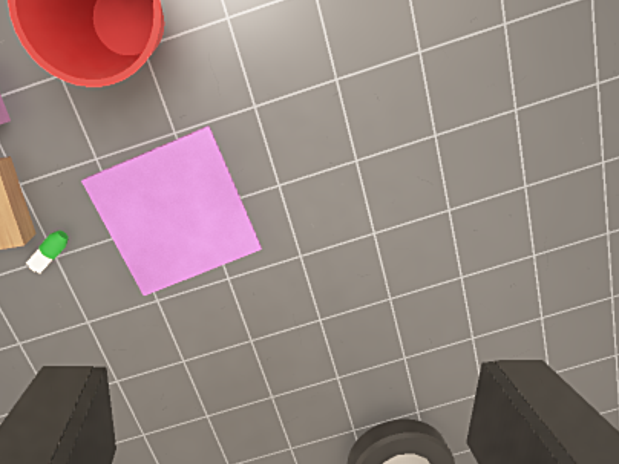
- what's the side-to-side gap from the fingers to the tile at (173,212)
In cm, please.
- 5.7 centimetres to the left
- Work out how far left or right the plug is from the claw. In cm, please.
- 14.4 centimetres to the left
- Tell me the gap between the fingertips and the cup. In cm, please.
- about 29.0 centimetres
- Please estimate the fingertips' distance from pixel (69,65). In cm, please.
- about 21.9 centimetres
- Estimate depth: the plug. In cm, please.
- about 36.3 centimetres
